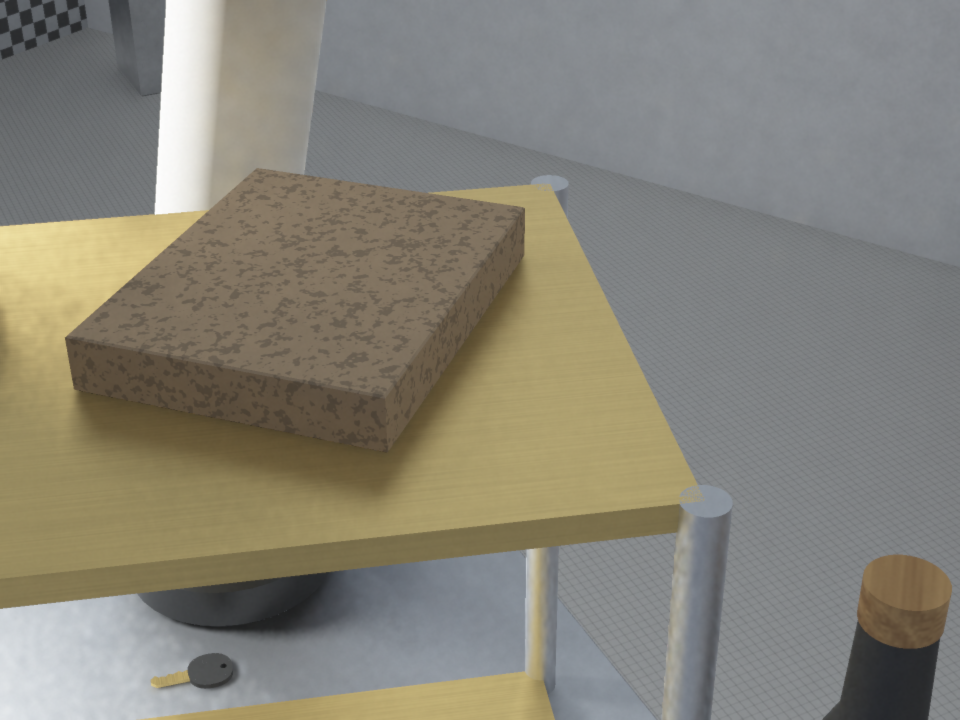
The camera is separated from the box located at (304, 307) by 0.580 m.
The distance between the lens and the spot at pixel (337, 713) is 0.869 m.
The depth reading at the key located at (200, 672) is 0.912 m.
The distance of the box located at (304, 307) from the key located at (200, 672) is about 0.404 m.
